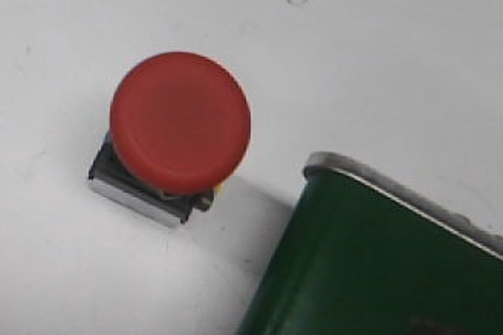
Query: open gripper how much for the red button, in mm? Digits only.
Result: 37
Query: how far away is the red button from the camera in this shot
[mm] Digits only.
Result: 198
